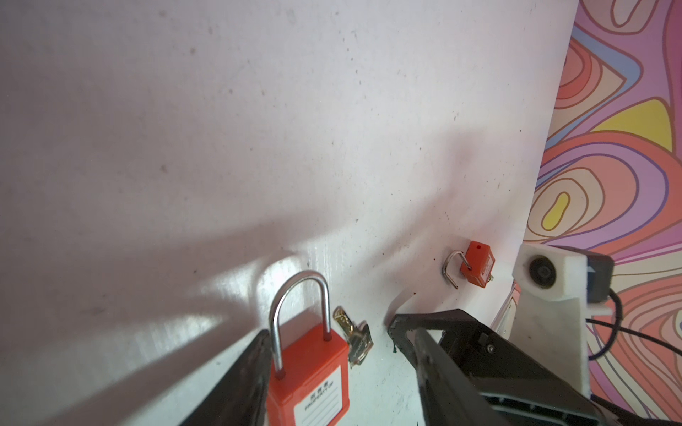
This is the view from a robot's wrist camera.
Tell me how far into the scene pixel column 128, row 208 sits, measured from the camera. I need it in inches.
Measured from the camera, pixel column 128, row 208 is 2.6 inches away.

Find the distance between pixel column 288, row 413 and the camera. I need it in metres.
The depth of pixel column 288, row 413 is 0.098 metres.

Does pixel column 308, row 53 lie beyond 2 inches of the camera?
yes

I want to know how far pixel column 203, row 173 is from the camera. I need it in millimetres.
Seen from the camera, pixel column 203, row 173 lies at a depth of 76 millimetres.

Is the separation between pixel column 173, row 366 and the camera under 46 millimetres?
no

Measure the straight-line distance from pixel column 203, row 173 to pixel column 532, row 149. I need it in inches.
Pixel column 203, row 173 and pixel column 532, row 149 sit about 21.1 inches from each other.

